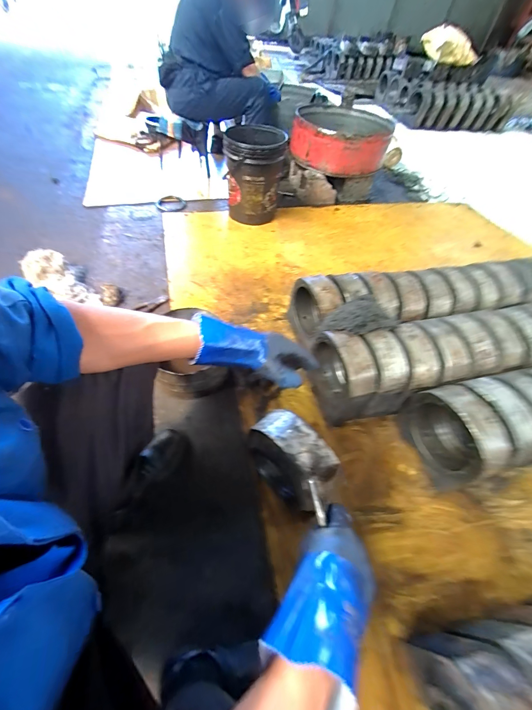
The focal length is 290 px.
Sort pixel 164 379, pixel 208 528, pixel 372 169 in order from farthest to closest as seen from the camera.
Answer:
pixel 372 169, pixel 164 379, pixel 208 528

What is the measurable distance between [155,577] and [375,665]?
1.584ft

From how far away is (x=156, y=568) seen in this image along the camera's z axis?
2.206 ft

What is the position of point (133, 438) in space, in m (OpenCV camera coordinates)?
(-0.239, 0.148, 0.525)

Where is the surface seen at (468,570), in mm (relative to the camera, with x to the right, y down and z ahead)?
(481, 511, 743)

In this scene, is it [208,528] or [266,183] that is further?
[266,183]

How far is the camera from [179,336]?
0.43 m

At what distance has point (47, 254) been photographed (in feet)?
3.79

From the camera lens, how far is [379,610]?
678mm

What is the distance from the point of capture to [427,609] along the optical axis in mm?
694

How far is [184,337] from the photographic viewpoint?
43.2 centimetres

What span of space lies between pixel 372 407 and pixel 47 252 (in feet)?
4.48

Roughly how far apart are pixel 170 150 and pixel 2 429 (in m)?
2.48

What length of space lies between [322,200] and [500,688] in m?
2.01

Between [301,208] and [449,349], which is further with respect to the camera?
[301,208]

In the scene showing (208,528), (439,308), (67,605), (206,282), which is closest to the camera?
(67,605)

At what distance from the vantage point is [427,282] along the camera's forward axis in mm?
1032

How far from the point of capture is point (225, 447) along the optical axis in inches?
33.47

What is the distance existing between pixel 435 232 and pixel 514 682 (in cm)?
191.0

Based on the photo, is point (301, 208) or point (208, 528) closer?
point (208, 528)

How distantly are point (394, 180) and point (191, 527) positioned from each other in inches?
102.85

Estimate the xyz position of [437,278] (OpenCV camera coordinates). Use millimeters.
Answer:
(599, -276, 1044)

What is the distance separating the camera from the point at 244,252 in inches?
57.77
